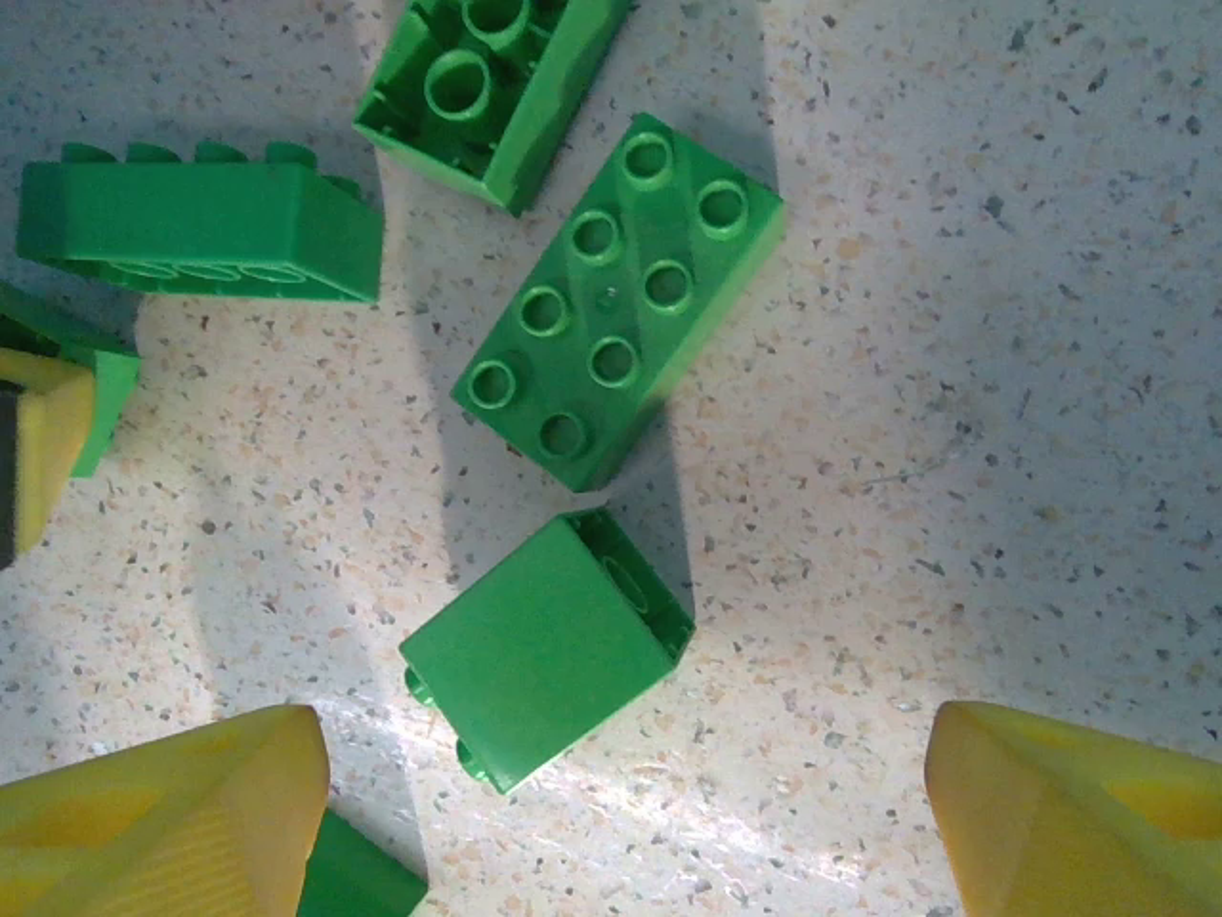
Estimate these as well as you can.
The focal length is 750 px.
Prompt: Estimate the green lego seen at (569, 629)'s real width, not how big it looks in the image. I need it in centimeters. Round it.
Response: Approximately 3cm

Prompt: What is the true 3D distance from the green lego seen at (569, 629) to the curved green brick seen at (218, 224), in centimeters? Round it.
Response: Approximately 10cm

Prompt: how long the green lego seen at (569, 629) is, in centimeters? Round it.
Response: Approximately 5cm

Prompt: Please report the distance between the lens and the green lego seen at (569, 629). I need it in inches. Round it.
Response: Approximately 5in

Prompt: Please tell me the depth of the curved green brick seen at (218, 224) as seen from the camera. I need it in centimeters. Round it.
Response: Approximately 14cm

